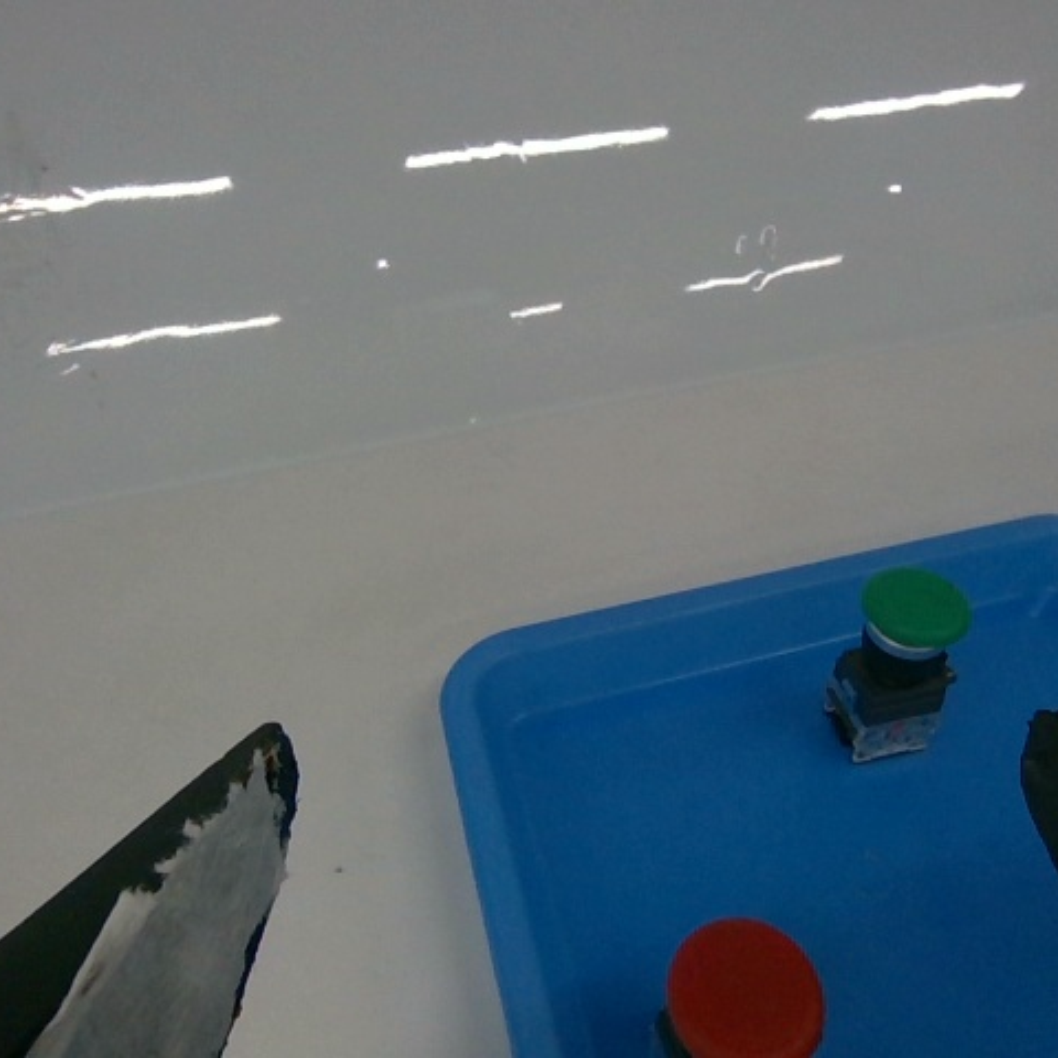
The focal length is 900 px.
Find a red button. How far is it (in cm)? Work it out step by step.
Position in the image: (743, 986)
Edges: (668, 988), (821, 988)
Apparent size = 821 - 668 = 153 px
Physical size ≈ 3.6 cm
Depth = focal length × physical size / apparent size = 900 × 3.6 / 153 = 21.2 cm
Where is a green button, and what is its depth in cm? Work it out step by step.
Position in the image: (915, 607)
Edges: (865, 608), (970, 608)
Apparent size = 970 - 865 = 105 px
Physical size ≈ 3.7 cm
Depth = focal length × physical size / apparent size = 900 × 3.7 / 105 = 31.7 cm
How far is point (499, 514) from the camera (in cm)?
48.2
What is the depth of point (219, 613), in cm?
42.7
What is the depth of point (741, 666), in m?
0.389
